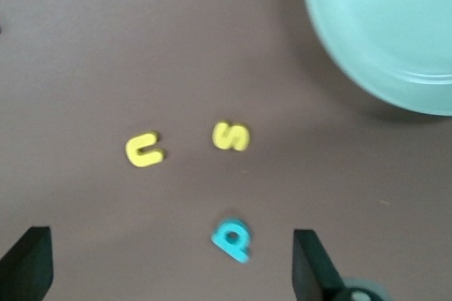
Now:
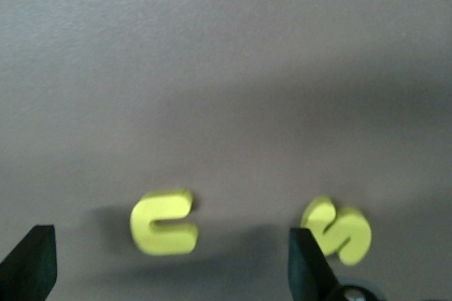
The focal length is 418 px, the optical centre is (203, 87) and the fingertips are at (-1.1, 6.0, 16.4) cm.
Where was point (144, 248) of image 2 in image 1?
[135, 164]
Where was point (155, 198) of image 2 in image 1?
[137, 137]
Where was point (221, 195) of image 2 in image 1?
[170, 129]
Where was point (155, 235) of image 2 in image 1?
[140, 156]
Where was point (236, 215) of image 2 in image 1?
[180, 138]
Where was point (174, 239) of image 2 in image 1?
[150, 156]
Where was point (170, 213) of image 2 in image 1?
[146, 144]
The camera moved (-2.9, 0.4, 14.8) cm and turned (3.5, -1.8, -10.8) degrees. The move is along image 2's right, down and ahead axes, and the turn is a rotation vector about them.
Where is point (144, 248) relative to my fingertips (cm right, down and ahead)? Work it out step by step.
In image 1: (135, 164)
Lens distortion: small
With the camera's turn undone = (135, 164) rotated by (-3.5, 1.8, 10.8) degrees = (132, 177)
Parallax in y = 177 - 248 = -71 px
Pixels from centre = 177 - 87 = 90 px
Depth = (focal length * move down - pixels from centre * move ahead) / parallax = (418 * 0.4 - 90 * 14.8) / (-71) = (167.2 - 1332) / (-71) = -1164.8 / (-71) = 16.4 cm
Right of the camera = (x - centre x) * depth / focal length = (144 - 203) * 16.4 / 418 = -2.3 cm
Down from the camera = (y - centre y) * depth / focal length = (248 - 87) * 16.4 / 418 = 6.3 cm
From the fingertips = (right, down, depth) - fingertips = (-2.3, 6.3, 16.4) - (-1.1, 6.0, 16.4) = (-1.2, 0.3, 0.0) cm
Is that point where the fingertips would close? yes
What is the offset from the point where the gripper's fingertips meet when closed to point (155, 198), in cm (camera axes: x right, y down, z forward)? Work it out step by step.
In image 1: (137, 137)
Lens distortion: small
With the camera's turn undone = (137, 137) rotated by (-3.5, 1.8, 10.8) degrees = (139, 151)
Parallax in y = 151 - 198 = -47 px
Pixels from centre = 151 - 87 = 64 px
Depth = (focal length * move down - pixels from centre * move ahead) / parallax = (418 * 0.4 - 64 * 14.8) / (-47) = (167.2 - 947.2) / (-47) = -780 / (-47) = 16.6 cm
Right of the camera = (x - centre x) * depth / focal length = (155 - 203) * 16.6 / 418 = -1.9 cm
Down from the camera = (y - centre y) * depth / focal length = (198 - 87) * 16.6 / 418 = 4.4 cm
From the fingertips = (right, down, depth) - fingertips = (-1.9, 4.4, 16.6) - (-1.1, 6.0, 16.4) = (-0.8, -1.6, 0.2) cm
Is that point where the fingertips would close? maybe
